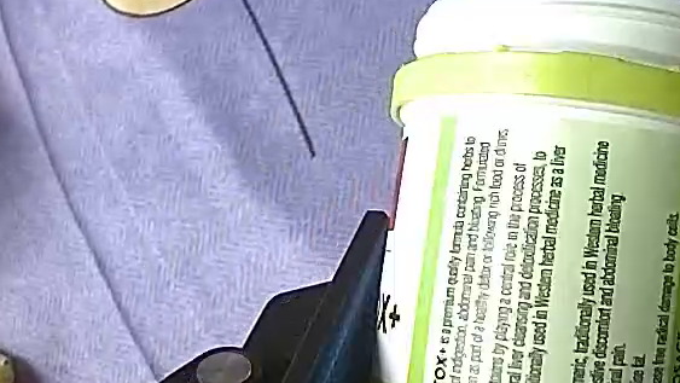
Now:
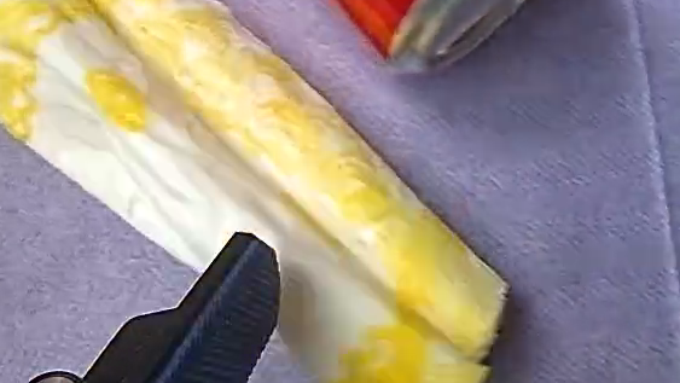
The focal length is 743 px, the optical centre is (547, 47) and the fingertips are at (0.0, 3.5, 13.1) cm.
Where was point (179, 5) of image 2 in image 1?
out of view
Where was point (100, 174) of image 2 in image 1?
out of view
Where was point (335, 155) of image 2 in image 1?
out of view
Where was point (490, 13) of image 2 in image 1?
out of view
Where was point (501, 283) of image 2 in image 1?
[5, 358]
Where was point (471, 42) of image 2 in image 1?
out of view
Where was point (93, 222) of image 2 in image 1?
out of view
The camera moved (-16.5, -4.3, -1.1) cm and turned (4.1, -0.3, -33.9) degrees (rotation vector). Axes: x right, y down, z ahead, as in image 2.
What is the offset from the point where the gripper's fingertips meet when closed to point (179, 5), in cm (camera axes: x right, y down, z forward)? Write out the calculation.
Match in image 1: out of view, so can't triangulate
Depth by eye ≈ 14.6 cm
Right of the camera ≈ -7.9 cm
Down from the camera ≈ -0.9 cm
From the fingertips = (right, down, depth) - fingertips = (-7.9, -0.9, 14.6) - (0.0, 3.5, 13.1) = (-7.9, -4.4, 1.5) cm
If I closed now, would that point be between the fingertips? no
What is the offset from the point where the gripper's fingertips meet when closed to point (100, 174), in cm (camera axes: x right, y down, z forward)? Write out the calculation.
Match in image 1: out of view, so can't triangulate
Depth by eye ≈ 13.1 cm
Right of the camera ≈ -9.2 cm
Down from the camera ≈ 2.6 cm
From the fingertips = (right, down, depth) - fingertips = (-9.2, 2.6, 13.1) - (0.0, 3.5, 13.1) = (-9.2, -0.9, 0.0) cm
If I closed now, would that point be between the fingertips? no
